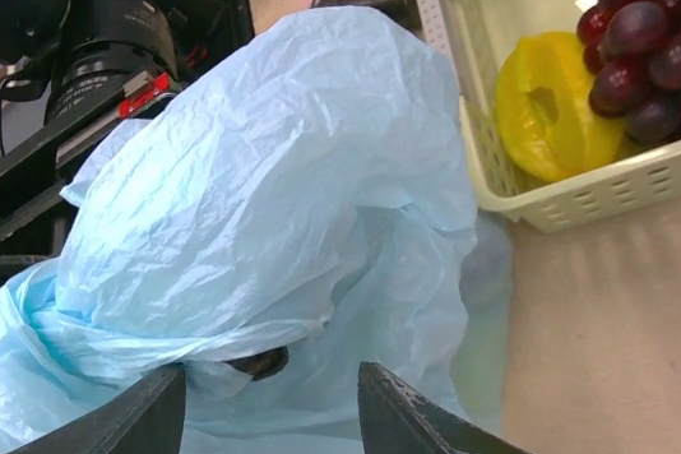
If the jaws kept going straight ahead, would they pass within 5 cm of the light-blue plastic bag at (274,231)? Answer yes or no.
yes
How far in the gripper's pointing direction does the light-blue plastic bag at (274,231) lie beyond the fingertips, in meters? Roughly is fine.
0.02 m
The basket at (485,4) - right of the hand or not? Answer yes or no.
yes
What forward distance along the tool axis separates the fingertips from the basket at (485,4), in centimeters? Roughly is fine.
29 cm
